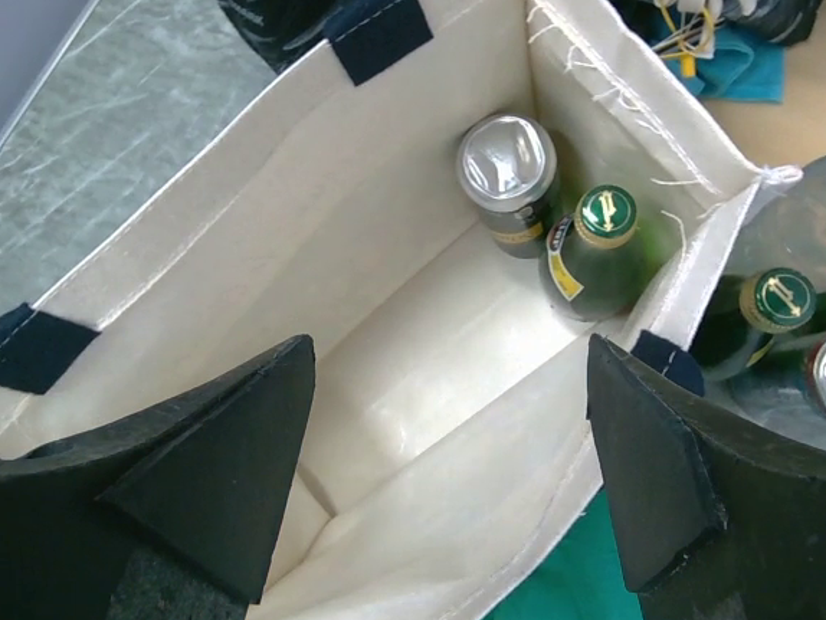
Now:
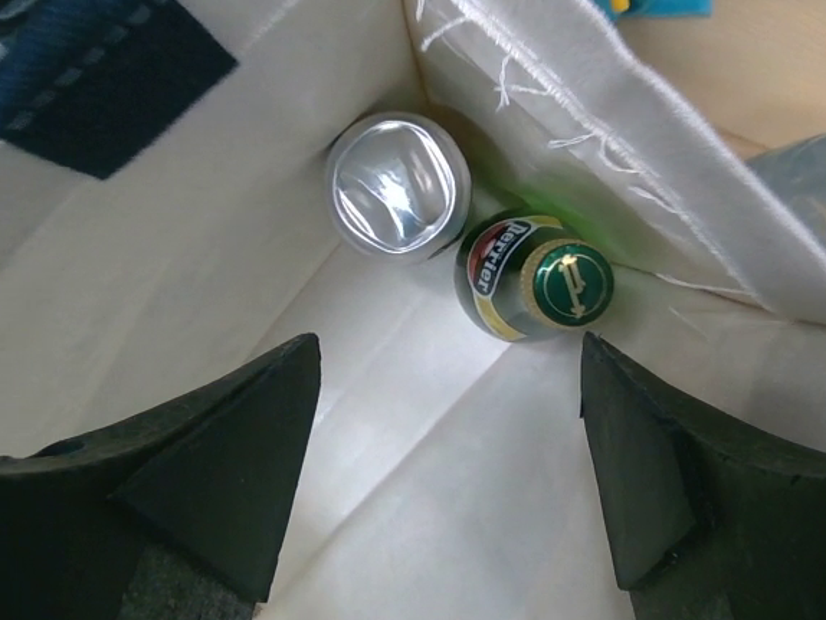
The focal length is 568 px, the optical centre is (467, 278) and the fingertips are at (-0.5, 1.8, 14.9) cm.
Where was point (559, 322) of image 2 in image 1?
[598, 237]
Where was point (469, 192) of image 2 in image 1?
[554, 174]
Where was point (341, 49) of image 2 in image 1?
[486, 51]
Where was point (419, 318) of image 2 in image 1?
[509, 307]
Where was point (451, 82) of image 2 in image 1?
[551, 99]
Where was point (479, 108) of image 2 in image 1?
[569, 116]
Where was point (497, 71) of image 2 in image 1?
[567, 55]
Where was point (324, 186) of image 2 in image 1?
[457, 159]
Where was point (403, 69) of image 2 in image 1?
[523, 85]
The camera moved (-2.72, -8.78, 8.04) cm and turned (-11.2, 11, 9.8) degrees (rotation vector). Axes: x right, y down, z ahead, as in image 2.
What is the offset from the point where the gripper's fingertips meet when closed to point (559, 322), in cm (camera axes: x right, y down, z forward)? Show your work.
Match in image 1: (598, 237)
Lens distortion: small
Without the rotation = (598, 237) rotated by (11.2, -11, -9.8) degrees = (471, 112)
Shift in y = 112 - 322 = -210 px
Pixels from centre = 112 - 278 = -166 px
Depth = (focal length · move down - pixels from centre · move ahead) / shift = (568 · (-8.78) - (-166) · 8.04) / (-210) = (-4987.04 - (-1334.64)) / (-210) = -3652.4 / (-210) = 17.4 cm
Right of the camera = (x - centre x) · depth / focal length = (559 - 467) · 17.4 / 568 = 2.8 cm
Down from the camera = (y - centre y) · depth / focal length = (322 - 278) · 17.4 / 568 = 1.3 cm
Offset = (right, down, depth) - fingertips = (2.8, 1.3, 17.4) - (-0.5, 1.8, 14.9) = (3.3, -0.5, 2.5) cm
Between the fingers? no
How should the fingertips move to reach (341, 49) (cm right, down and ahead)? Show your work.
Match in image 1: (486, 51)
Lens distortion: small
Without the rotation = (486, 51) rotated by (11.2, -11, -9.8) degrees = (318, -87)
Shift in y = -87 - 49 = -136 px
Pixels from centre = -87 - 278 = -365 px
Depth = (focal length · move down - pixels from centre · move ahead) / shift = (568 · (-8.78) - (-365) · 8.04) / (-136) = (-4987.04 - (-2934.6)) / (-136) = -2052.44 / (-136) = 15.1 cm
Right of the camera = (x - centre x) · depth / focal length = (341 - 467) · 15.1 / 568 = -3.3 cm
Down from the camera = (y - centre y) · depth / focal length = (49 - 278) · 15.1 / 568 = -6.1 cm
Offset = (right, down, depth) - fingertips = (-3.3, -6.1, 15.1) - (-0.5, 1.8, 14.9) = (-2.8, -7.9, 0.2) cm
Between the fingers? no
